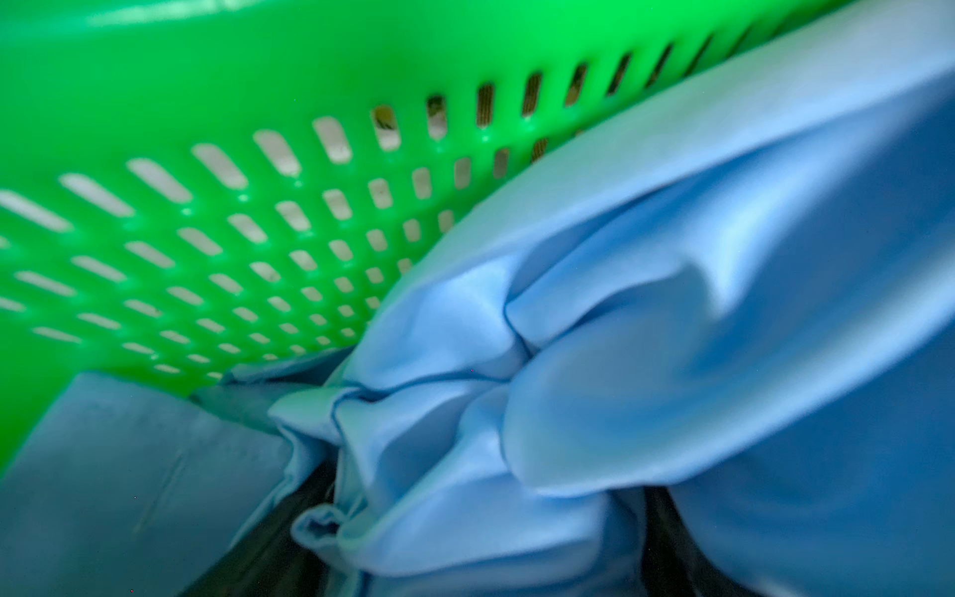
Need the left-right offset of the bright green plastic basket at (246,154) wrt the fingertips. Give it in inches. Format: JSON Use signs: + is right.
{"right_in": -1.7}
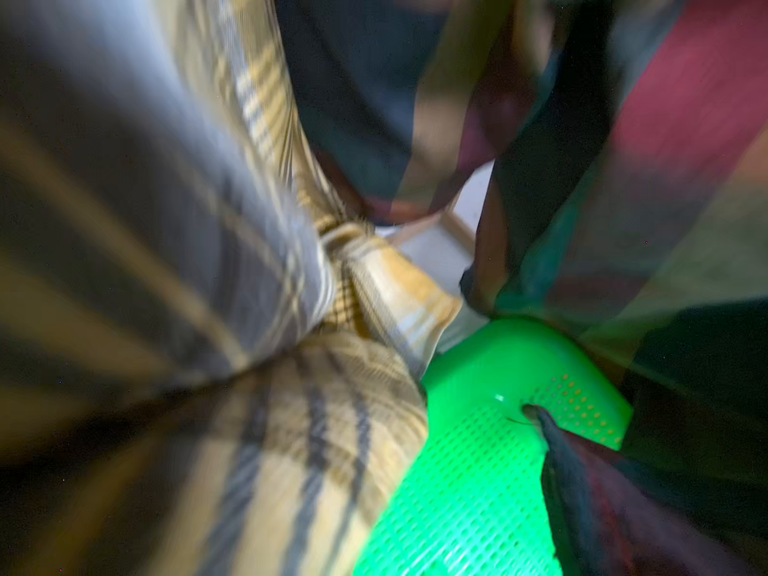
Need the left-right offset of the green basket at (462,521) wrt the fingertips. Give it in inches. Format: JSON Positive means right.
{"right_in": 2.5}
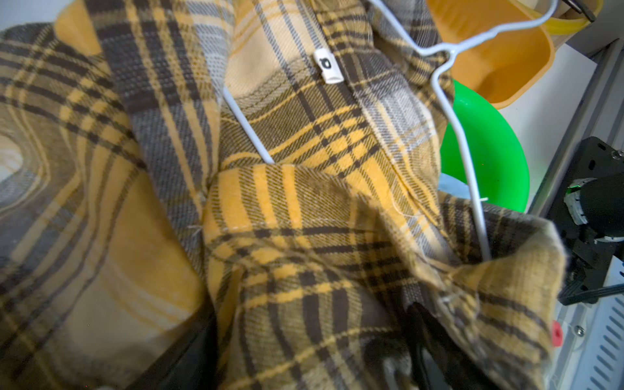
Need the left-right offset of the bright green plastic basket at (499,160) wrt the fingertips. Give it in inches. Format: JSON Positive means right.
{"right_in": 6.6}
